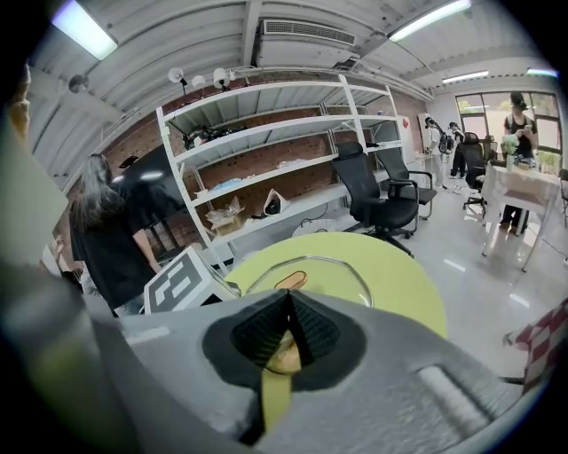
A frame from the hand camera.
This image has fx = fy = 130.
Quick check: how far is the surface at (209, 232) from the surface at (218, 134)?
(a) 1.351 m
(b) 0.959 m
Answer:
(b)
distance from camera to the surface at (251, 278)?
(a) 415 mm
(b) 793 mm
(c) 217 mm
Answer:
(a)
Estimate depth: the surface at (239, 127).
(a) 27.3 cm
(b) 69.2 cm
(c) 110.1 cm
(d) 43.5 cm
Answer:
(c)
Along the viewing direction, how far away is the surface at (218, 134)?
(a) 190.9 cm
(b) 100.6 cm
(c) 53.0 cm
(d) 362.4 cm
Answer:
(b)
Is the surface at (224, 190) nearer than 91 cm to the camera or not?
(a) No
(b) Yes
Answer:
(a)
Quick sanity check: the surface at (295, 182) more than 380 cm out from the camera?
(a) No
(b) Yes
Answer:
(a)
